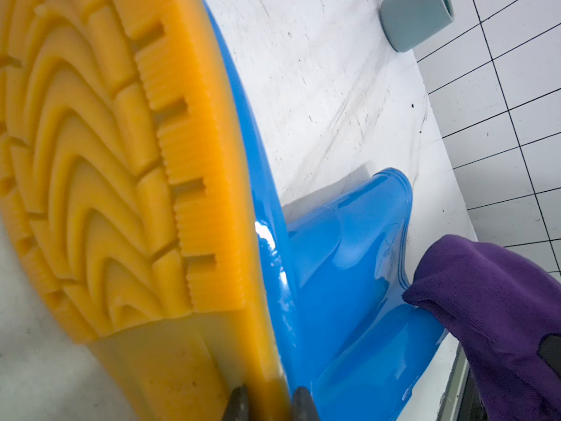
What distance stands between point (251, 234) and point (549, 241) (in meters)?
0.69

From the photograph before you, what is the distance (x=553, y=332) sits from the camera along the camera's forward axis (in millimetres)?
216

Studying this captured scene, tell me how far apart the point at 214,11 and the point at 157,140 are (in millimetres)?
160

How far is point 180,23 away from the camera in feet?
0.21

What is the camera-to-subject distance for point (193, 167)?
0.215ft

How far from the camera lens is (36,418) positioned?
3.36 inches

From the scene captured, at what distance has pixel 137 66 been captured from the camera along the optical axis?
0.06 metres

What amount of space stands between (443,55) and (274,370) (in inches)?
26.28

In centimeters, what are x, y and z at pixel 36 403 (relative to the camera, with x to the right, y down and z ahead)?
(-7.7, 5.7, 8.6)

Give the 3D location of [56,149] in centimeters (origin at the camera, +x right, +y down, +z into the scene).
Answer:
(-6.0, -1.5, 7.7)

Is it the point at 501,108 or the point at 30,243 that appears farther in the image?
the point at 501,108

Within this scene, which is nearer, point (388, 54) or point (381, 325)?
point (381, 325)

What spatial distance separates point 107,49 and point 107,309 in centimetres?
6.5

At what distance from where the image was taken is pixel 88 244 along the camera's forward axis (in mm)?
79

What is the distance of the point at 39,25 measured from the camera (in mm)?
72

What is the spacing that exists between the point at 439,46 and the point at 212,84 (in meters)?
0.66

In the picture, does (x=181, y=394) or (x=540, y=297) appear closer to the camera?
(x=181, y=394)

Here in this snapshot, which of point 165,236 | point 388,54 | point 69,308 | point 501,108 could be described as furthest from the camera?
point 501,108

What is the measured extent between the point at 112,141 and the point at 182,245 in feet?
0.09

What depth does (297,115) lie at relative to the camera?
0.767 ft

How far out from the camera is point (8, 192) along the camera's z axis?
8.8 cm

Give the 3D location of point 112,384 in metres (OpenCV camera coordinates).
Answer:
(-0.061, 0.059, 0.103)

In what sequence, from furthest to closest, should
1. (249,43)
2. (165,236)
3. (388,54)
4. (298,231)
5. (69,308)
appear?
(388,54), (249,43), (298,231), (69,308), (165,236)
